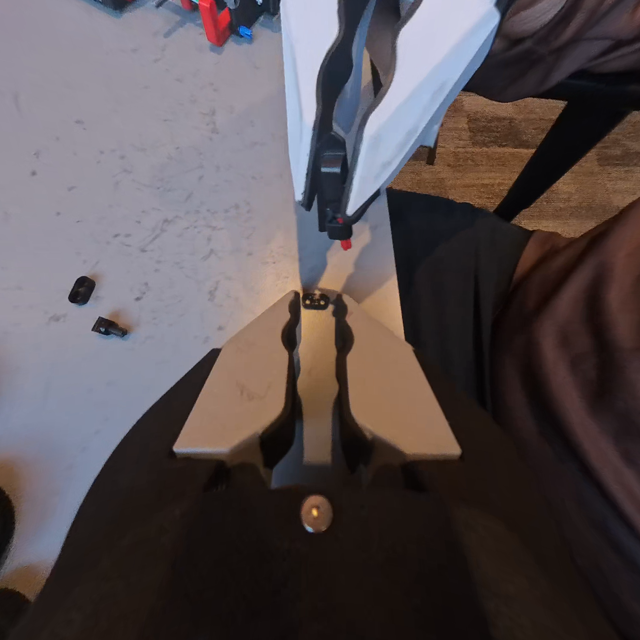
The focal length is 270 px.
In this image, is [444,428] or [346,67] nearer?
[444,428]

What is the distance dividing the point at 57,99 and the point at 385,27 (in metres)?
0.203

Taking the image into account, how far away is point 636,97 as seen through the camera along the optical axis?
0.715ft

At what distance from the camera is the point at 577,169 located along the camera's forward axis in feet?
3.475

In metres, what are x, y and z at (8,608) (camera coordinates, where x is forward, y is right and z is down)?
(0.107, -0.123, 0.114)

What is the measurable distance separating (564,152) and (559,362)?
266mm

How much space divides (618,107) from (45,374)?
17.52 inches

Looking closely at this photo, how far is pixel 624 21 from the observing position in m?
0.159

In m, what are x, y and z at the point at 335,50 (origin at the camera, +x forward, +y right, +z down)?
(0.086, 0.005, -0.084)

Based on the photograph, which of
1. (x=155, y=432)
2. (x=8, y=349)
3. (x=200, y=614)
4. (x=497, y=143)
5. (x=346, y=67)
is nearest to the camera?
(x=200, y=614)

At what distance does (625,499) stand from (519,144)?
1.352 meters

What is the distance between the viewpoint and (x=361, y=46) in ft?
0.375

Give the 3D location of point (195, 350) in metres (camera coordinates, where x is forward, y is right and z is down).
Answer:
(0.145, -0.066, 0.016)

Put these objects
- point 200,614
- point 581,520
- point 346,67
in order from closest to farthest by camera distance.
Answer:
point 200,614
point 346,67
point 581,520

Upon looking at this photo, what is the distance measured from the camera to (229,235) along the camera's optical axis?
0.530 ft

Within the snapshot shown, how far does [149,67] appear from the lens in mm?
187

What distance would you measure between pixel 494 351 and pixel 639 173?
1.490 metres

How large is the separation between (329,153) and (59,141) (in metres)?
0.188

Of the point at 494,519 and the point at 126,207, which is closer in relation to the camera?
the point at 494,519

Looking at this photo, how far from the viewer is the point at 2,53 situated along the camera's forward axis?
7.10 inches

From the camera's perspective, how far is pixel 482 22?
75mm

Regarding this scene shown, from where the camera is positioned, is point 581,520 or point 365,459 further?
point 581,520

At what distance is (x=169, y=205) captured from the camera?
164mm
